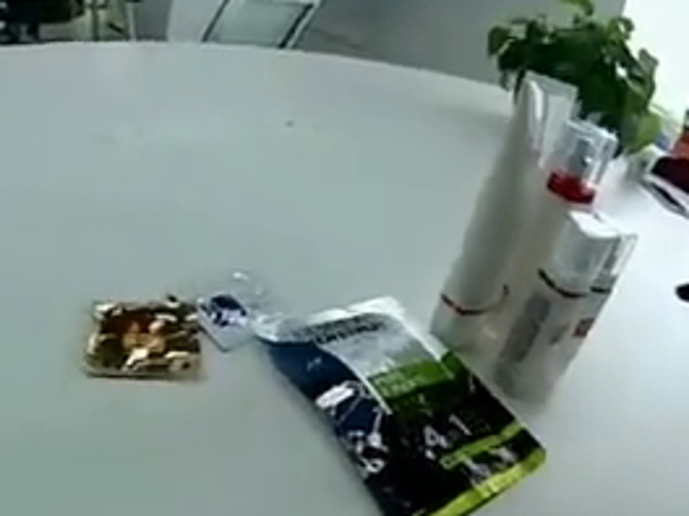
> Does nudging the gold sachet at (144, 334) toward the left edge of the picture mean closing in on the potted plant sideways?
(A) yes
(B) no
B
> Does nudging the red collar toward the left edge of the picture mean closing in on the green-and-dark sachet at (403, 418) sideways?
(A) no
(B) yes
B
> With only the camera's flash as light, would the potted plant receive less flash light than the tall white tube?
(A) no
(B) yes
B
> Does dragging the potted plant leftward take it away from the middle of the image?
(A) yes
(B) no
B
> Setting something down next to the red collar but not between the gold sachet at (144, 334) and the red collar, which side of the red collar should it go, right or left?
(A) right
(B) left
A
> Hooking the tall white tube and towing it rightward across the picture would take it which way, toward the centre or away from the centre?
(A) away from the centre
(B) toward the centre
A
